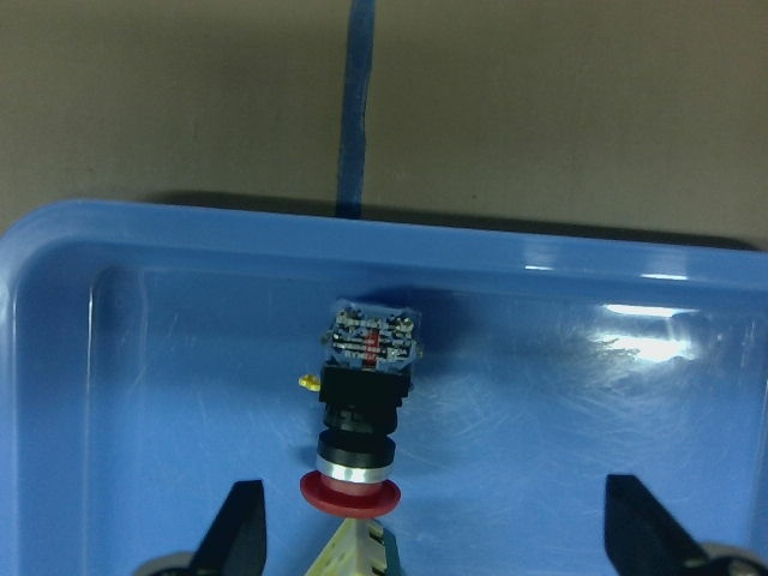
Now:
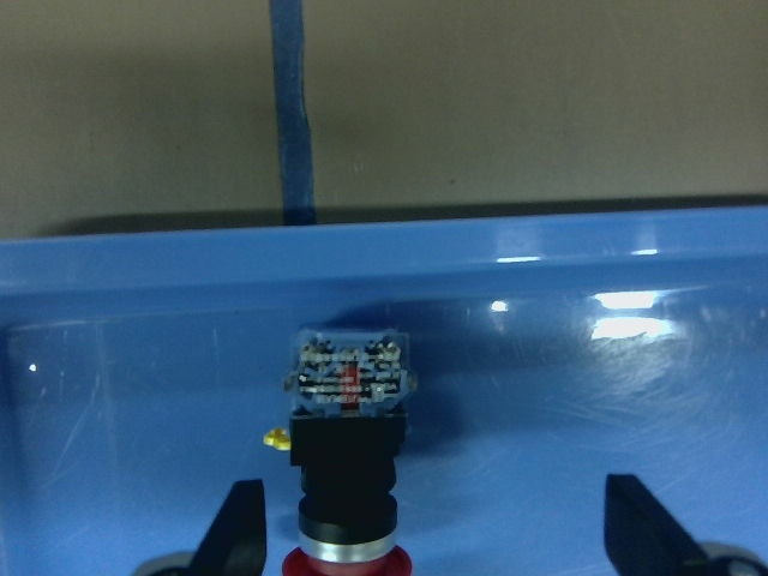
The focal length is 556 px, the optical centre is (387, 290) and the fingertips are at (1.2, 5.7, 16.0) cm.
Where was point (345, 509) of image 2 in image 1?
[355, 441]
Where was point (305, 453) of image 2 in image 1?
[330, 394]
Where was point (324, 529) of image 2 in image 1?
[337, 454]
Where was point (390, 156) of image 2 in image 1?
[427, 170]
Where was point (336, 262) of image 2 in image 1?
[373, 251]
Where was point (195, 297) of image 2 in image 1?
[259, 263]
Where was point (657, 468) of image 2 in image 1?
[612, 453]
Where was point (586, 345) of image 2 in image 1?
[566, 343]
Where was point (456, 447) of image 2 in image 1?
[449, 410]
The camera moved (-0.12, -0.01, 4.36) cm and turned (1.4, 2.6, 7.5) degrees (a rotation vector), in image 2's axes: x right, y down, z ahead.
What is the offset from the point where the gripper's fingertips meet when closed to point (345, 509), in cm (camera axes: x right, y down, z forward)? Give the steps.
Same point in image 1: (355, 441)
Lens distortion: small
Corrected for the turn = (355, 441) rotated by (-1.4, -2.6, -7.5) degrees = (350, 461)
Parallax in y = 461 − 509 = -48 px
Pixels from centre = 461 − 290 = 171 px
Depth = (focal length × move down − pixels from centre × move ahead) / parallax = (556 × (-0.01) − 171 × 4.36) / (-48) = (-5.56 − 745.56) / (-48) = -751.12 / (-48) = 15.6 cm
Right of the camera = (x − centre x) × depth / focal length = (345 − 387) × 15.6 / 556 = -1.2 cm
Down from the camera = (y − centre y) × depth / focal length = (509 − 290) × 15.6 / 556 = 6.1 cm
Offset = (right, down, depth) − fingertips = (-1.2, 6.1, 15.6) − (1.2, 5.7, 16.0) = (-2.4, 0.4, -0.4) cm
If I closed now, would that point be between the fingertips? maybe
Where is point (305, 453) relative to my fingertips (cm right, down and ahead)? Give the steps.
Same point in image 1: (330, 394)
Lens distortion: small
Corrected for the turn = (330, 394) rotated by (-1.4, -2.6, -7.5) degrees = (319, 417)
Parallax in y = 417 − 453 = -36 px
Pixels from centre = 417 − 290 = 127 px
Depth = (focal length × move down − pixels from centre × move ahead) / parallax = (556 × (-0.01) − 127 × 4.36) / (-36) = (-5.56 − 553.72) / (-36) = -559.28 / (-36) = 15.5 cm
Right of the camera = (x − centre x) × depth / focal length = (305 − 387) × 15.5 / 556 = -2.3 cm
Down from the camera = (y − centre y) × depth / focal length = (453 − 290) × 15.5 / 556 = 4.5 cm
Offset = (right, down, depth) − fingertips = (-2.3, 4.5, 15.5) − (1.2, 5.7, 16.0) = (-3.5, -1.2, -0.5) cm
If I closed now, would that point be between the fingertips? maybe
